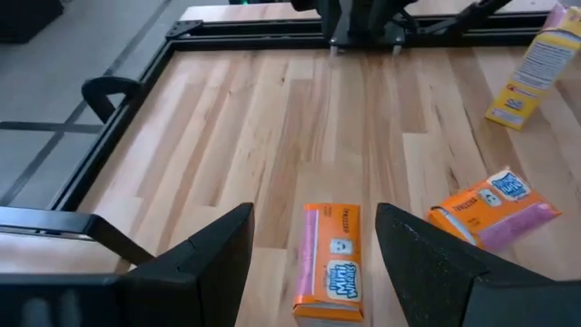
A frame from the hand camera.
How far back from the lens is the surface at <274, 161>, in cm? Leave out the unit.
38.8

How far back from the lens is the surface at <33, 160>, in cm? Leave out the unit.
168.7

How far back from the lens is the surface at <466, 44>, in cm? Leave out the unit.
49.7

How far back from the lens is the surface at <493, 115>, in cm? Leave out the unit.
38.7

